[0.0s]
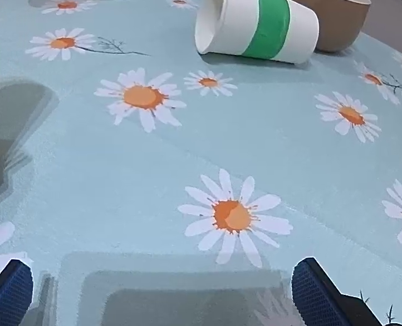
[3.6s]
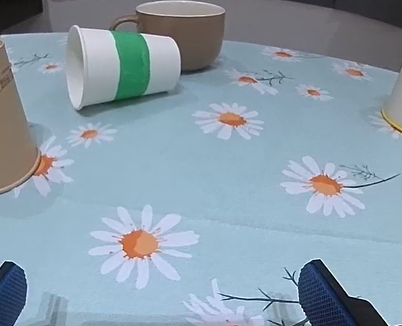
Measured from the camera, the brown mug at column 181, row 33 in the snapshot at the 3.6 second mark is 32.4 cm away.
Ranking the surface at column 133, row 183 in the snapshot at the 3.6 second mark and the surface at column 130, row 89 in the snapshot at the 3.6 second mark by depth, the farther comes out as the surface at column 130, row 89 in the snapshot at the 3.6 second mark.
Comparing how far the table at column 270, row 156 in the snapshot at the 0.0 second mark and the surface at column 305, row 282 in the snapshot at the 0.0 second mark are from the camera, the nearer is the surface at column 305, row 282 in the snapshot at the 0.0 second mark.
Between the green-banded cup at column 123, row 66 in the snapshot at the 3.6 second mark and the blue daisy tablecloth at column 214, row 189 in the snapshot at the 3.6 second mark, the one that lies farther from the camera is the green-banded cup.
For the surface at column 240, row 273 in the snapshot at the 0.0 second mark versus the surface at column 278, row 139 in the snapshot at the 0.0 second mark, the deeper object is the surface at column 278, row 139 in the snapshot at the 0.0 second mark.
